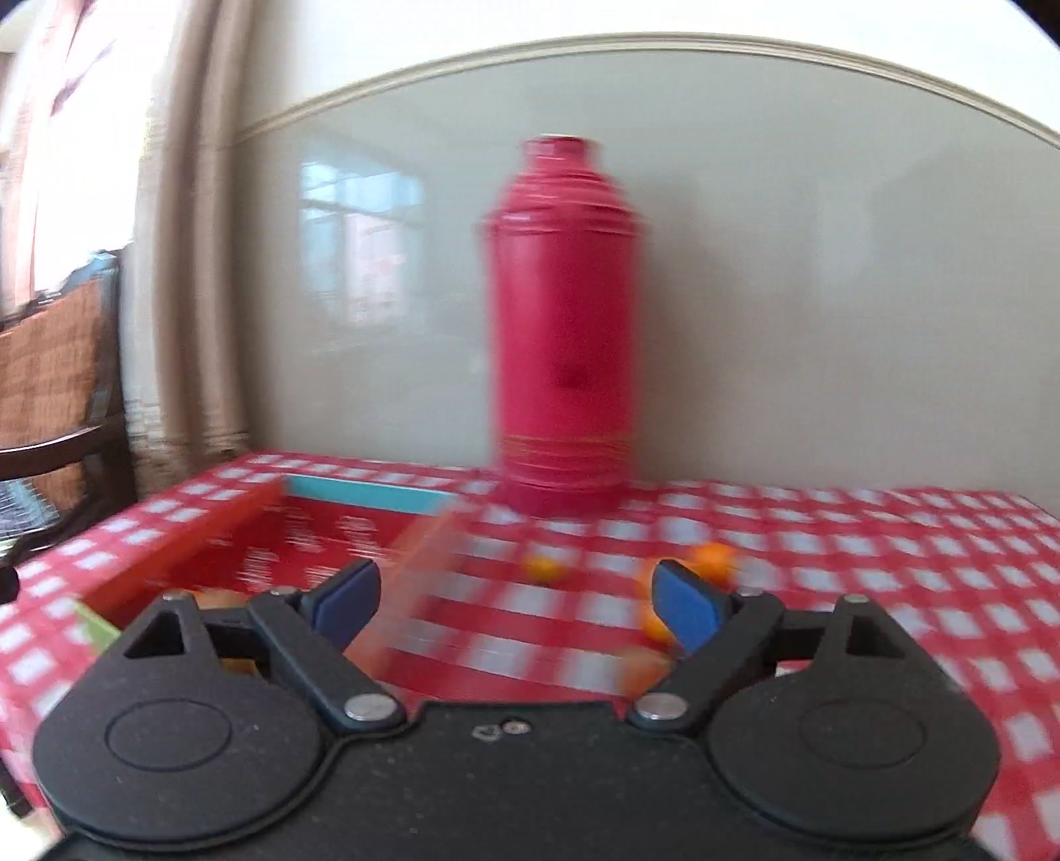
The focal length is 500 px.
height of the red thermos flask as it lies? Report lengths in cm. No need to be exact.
As it sits, the red thermos flask is 34 centimeters tall.
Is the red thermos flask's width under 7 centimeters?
No.
